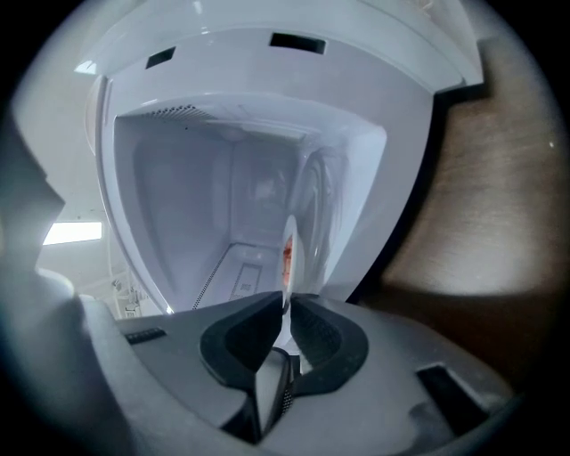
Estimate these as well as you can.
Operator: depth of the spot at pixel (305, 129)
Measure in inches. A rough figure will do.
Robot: about 4 inches
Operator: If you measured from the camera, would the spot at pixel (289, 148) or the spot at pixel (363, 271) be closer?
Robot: the spot at pixel (363, 271)
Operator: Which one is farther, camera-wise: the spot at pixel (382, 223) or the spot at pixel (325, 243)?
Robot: the spot at pixel (325, 243)
